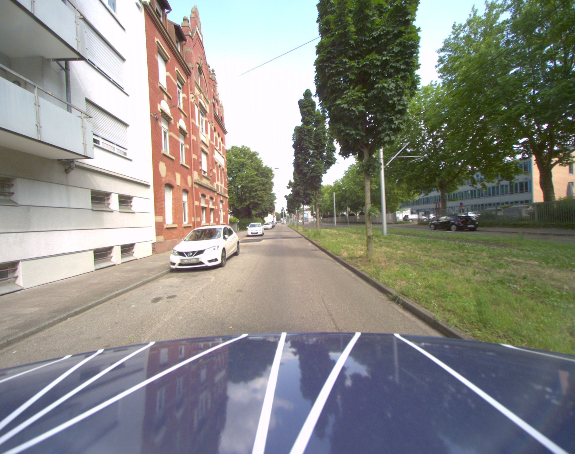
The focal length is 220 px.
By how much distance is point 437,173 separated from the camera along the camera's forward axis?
28281mm

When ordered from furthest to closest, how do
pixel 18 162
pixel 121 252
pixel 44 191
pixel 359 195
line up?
pixel 359 195, pixel 121 252, pixel 44 191, pixel 18 162

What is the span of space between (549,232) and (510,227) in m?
4.39

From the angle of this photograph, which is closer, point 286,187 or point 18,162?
point 18,162

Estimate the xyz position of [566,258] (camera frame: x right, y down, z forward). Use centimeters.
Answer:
(861, 98, 692)

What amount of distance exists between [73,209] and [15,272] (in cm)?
224

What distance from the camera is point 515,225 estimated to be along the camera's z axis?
1866 centimetres

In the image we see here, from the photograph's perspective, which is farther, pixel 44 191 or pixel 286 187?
pixel 286 187

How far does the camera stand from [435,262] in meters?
7.23

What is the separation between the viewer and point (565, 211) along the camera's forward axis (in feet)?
52.3

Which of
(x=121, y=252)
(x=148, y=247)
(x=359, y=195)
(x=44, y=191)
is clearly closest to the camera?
(x=44, y=191)

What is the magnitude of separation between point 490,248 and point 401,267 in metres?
6.00

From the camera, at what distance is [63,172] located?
644 cm

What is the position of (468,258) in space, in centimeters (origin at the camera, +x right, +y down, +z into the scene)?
(599, 106, 737)

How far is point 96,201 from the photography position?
7691 mm

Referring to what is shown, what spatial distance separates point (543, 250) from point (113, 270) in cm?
1607

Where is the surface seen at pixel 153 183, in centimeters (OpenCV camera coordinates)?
(-684, -220, 1098)

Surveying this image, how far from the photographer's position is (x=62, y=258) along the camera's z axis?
6.36 metres

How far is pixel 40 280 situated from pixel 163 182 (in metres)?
7.35

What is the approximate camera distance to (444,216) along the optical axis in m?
28.1

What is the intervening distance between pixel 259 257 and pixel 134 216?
584 centimetres

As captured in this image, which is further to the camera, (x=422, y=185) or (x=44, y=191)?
(x=422, y=185)

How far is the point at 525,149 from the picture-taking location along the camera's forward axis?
57.1 ft
